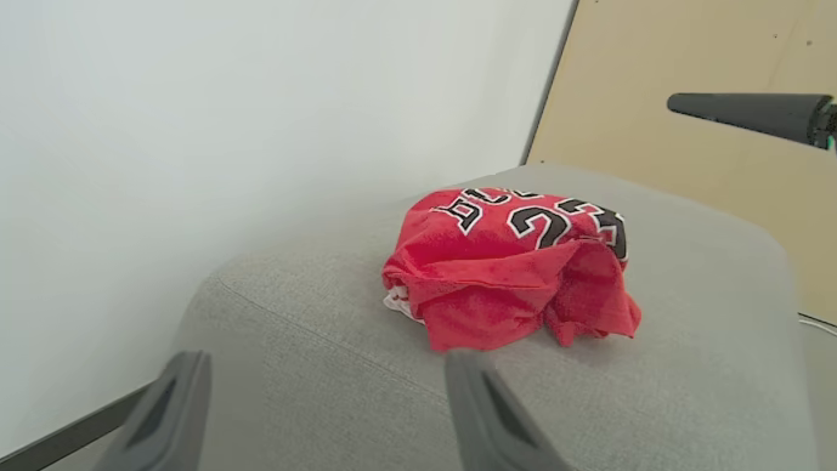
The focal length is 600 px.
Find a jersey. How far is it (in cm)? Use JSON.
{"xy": [509, 264], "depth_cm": 42.5}
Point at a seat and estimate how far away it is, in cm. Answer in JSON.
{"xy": [655, 436], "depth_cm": 40.6}
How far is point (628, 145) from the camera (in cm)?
172.8
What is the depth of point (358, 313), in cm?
49.5
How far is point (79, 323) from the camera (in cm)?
70.8
